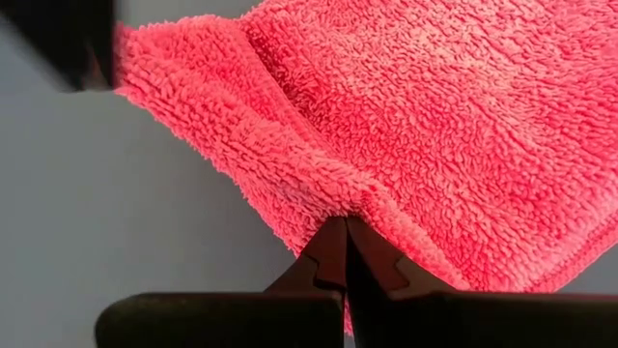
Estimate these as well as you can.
Say the depth of the point at x=502, y=42.
=> 12.2 centimetres.
Say the depth of the point at x=316, y=220.
=> 10.9 centimetres.
Say the depth of the point at x=221, y=215.
=> 12.3 centimetres.
Say the depth of the point at x=37, y=301.
=> 12.9 centimetres.
Say the depth of the point at x=323, y=199.
=> 10.5 centimetres.
Say the depth of the point at x=272, y=228.
=> 12.0 centimetres.
Q: distance between the point at x=502, y=42 and the point at x=272, y=228?
=> 11.6 centimetres.
So how far away from us is the point at x=324, y=99 in this picture?
=> 12.6 centimetres.
